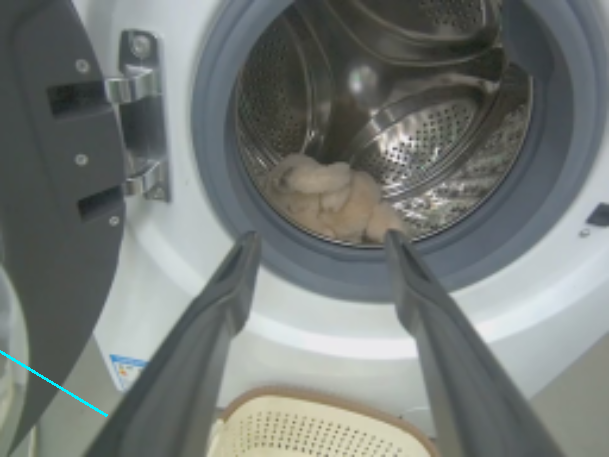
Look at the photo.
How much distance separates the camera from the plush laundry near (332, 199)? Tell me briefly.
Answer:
The depth is 18.4 in.
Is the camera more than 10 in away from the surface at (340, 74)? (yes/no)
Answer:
yes
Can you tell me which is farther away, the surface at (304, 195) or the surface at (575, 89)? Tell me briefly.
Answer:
The surface at (304, 195) is the farther one.
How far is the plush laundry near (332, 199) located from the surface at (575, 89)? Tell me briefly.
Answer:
Roughly 12.3 in.
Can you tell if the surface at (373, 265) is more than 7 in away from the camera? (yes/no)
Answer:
yes
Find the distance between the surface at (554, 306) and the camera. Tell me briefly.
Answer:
12.2 in.
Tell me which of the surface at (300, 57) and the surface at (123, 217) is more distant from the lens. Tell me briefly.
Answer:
The surface at (300, 57) is further.
